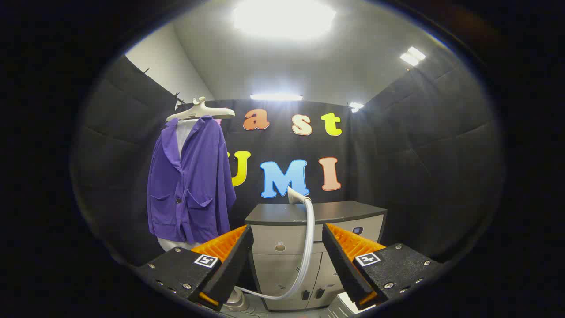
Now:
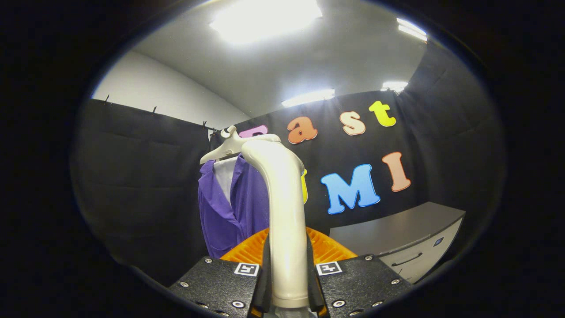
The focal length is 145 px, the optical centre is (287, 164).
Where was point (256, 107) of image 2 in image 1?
[227, 91]
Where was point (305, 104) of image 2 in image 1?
[268, 100]
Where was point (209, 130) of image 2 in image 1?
[178, 101]
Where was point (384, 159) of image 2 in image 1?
[320, 160]
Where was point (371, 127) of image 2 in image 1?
[317, 132]
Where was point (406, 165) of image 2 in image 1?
[339, 170]
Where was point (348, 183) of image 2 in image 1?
[284, 173]
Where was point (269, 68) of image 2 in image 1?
[255, 61]
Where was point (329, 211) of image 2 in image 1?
[262, 194]
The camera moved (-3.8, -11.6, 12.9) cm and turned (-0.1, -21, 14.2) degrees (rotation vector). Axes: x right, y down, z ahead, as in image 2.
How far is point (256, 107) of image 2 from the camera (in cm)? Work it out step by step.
In image 1: (227, 91)
Lens distortion: too large to triangulate
Depth ≈ 323.9 cm
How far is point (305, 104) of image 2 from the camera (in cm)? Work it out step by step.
In image 1: (268, 100)
Lens distortion: too large to triangulate
Depth ≈ 116.7 cm
